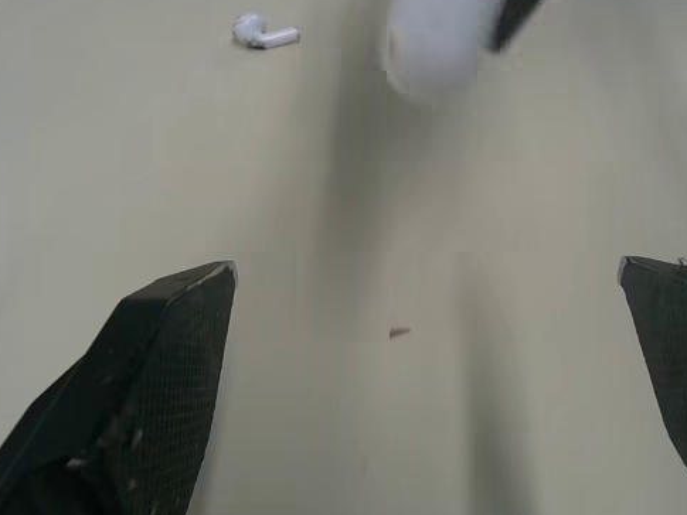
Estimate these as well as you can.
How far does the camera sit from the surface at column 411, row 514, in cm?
Roughly 14.6 cm from the viewpoint.
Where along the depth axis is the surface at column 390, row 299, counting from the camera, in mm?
Depth: 184 mm.
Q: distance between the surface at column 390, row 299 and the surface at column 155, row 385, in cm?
Best guess: 12.0 cm.
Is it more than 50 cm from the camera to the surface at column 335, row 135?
no
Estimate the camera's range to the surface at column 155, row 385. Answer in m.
It's 0.070 m away.
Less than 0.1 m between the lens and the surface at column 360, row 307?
no
